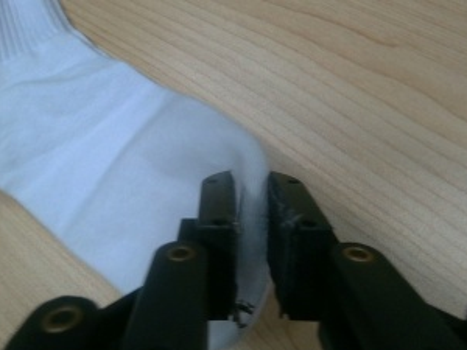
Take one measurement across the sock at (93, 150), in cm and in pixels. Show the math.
Actual size: about 8.5 cm
Edges: (44, 223), (144, 77)
Apparent size = sqrt((144 - 44)^2 + (223 - 77)^2) = 177 px
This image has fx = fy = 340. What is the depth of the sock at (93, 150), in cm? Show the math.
Depth = focal length * actual size / apparent size = 340 * 8.5 / 177 = 16.3 cm
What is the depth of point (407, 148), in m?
0.143
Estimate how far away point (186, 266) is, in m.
0.067
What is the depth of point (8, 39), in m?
0.184
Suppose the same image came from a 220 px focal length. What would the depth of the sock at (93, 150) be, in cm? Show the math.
Depth = focal length * actual size / apparent size = 220 * 8.5 / 177 = 10.6 cm
